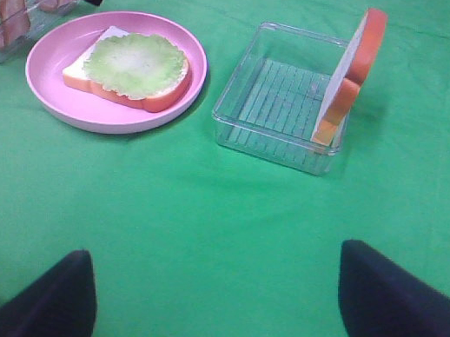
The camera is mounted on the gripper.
- the slice at (135, 69) to the plate at (84, 110) straight line (cm): 7.3
- the slice at (135, 69) est. width (cm): 13.4
